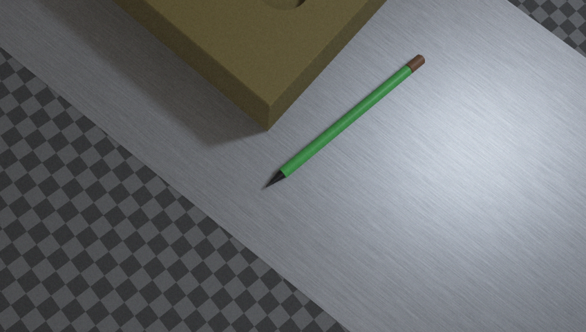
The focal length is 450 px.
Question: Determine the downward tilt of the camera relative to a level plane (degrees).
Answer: 77 degrees

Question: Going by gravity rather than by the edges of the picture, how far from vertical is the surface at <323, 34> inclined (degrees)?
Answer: 90 degrees

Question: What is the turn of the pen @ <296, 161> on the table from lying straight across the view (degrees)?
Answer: 41 degrees

